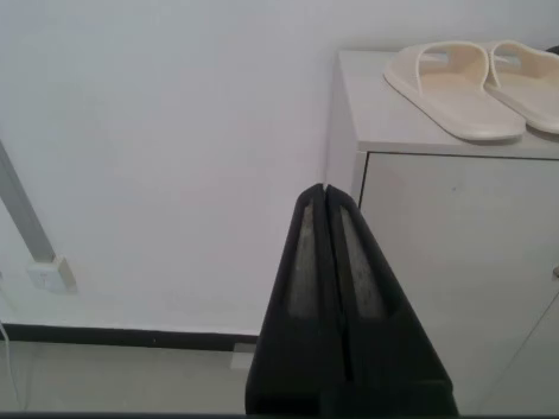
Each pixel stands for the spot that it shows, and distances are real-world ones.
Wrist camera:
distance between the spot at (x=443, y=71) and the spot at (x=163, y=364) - 73.2 centimetres.
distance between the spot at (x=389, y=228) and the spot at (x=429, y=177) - 5.3 centimetres.
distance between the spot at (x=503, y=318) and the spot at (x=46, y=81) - 60.0 centimetres.
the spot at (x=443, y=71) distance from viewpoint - 33.1 centimetres.
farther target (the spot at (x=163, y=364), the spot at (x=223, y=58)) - The spot at (x=163, y=364).
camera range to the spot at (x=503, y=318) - 38.8 centimetres.
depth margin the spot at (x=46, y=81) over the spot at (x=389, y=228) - 18.1 centimetres.
